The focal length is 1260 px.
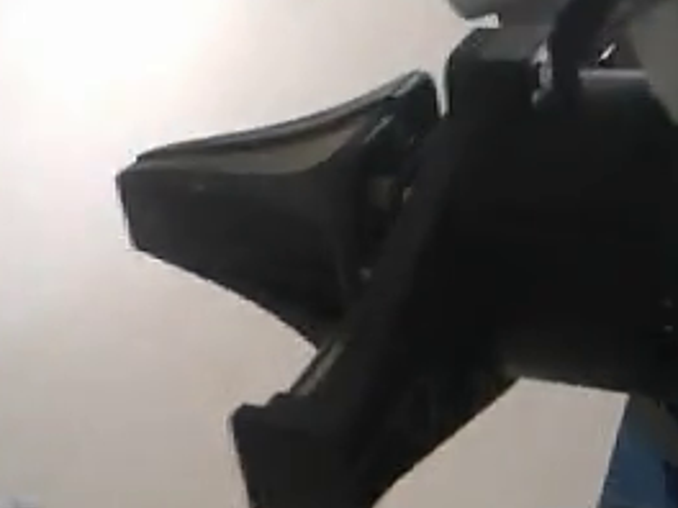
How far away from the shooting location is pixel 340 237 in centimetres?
24.2

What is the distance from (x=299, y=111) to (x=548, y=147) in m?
0.287

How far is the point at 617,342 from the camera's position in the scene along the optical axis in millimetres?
221

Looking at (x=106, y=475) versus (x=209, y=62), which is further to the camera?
(x=209, y=62)

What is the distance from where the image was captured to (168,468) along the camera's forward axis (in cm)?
37.4

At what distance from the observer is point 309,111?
0.510m

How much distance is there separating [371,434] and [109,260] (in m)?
0.192

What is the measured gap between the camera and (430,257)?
212mm

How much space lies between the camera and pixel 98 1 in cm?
40.0

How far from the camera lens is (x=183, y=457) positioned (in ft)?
1.252

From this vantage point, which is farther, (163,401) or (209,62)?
(209,62)

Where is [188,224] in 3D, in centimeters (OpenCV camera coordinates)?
(-3.1, -0.6, 26.3)

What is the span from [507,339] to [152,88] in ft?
0.716

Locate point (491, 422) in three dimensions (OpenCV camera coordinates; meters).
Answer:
(0.072, 0.079, 0.597)

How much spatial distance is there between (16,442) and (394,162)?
13.4 cm

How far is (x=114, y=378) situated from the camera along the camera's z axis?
1.185 ft

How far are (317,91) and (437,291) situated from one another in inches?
12.37

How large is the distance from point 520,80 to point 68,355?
0.566 ft

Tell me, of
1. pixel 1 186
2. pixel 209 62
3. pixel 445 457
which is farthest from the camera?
pixel 445 457

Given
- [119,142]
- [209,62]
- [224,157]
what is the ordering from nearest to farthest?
[224,157] < [119,142] < [209,62]

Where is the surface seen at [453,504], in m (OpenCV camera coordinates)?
(0.049, 0.107, 0.540)

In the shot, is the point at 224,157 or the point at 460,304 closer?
the point at 460,304

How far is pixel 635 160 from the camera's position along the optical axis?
0.216 meters
